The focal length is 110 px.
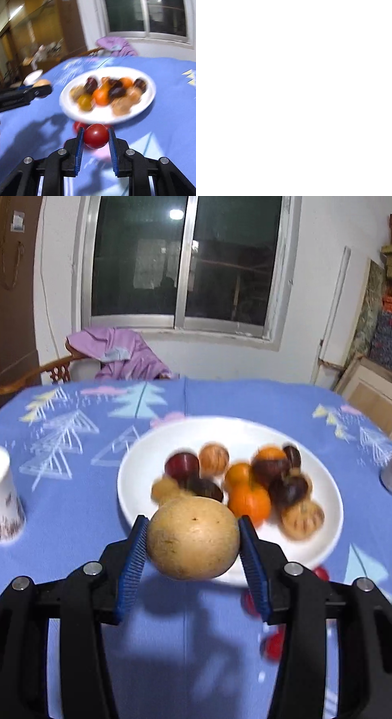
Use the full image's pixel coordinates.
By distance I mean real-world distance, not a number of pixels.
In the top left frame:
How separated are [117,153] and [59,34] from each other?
1302 millimetres

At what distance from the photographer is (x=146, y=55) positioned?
121.4 centimetres

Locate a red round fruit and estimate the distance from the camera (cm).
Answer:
[96, 136], 11.9 cm

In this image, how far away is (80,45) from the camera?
1.356m

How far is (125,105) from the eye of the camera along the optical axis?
0.745ft

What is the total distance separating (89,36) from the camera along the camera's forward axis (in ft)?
4.530

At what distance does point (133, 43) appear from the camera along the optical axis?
1.213 meters

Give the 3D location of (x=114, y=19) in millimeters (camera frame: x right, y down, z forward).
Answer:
(213, -1042, 1257)

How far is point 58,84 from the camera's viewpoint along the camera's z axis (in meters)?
0.456

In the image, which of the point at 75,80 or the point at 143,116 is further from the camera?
the point at 75,80

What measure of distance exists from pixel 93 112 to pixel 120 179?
16.5cm

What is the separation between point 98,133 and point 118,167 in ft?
0.188

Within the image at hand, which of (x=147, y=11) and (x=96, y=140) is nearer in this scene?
(x=96, y=140)

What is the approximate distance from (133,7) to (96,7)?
18.34 inches

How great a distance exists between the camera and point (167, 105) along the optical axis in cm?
25.9

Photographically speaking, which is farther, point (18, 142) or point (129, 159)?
point (18, 142)

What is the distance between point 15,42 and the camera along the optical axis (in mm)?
1474

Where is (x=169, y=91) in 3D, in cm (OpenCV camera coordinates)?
(21.7, -2.0, 29.7)
